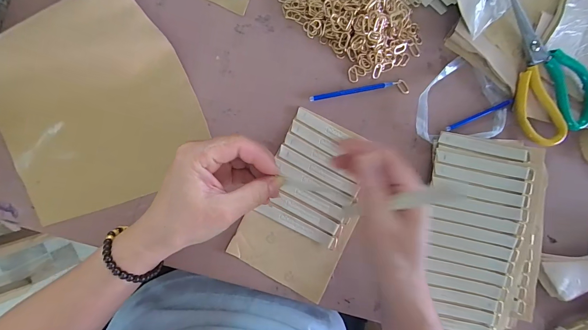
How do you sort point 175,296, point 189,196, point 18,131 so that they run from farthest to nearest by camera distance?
point 175,296 > point 18,131 > point 189,196

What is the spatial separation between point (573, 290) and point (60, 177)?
59.4 centimetres

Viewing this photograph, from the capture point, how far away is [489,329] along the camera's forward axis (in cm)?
33.9

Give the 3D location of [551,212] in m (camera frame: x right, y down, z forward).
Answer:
(0.365, 0.067, 0.415)

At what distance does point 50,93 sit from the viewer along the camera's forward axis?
0.918 feet

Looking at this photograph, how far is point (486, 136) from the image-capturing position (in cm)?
35.9

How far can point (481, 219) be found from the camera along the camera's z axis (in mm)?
340

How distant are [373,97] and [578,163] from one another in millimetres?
303

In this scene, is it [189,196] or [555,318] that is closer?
[189,196]

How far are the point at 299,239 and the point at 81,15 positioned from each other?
30.9 centimetres

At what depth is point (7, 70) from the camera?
264 millimetres

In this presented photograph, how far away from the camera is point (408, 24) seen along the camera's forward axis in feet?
1.12

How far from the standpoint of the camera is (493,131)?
0.36 metres

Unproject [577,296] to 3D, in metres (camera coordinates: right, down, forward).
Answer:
(0.351, 0.164, 0.363)

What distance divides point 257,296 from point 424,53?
0.35 metres

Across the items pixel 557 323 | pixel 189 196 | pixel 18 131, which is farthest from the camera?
pixel 557 323

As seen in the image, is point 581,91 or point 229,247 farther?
point 581,91

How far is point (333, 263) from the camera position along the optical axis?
0.33 metres

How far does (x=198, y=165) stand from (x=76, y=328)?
17.8 cm

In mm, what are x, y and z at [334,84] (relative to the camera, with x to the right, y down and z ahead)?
(47, -92, 335)

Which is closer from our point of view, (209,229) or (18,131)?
(209,229)

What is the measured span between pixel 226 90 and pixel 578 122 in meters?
0.44

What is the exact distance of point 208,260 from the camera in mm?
317
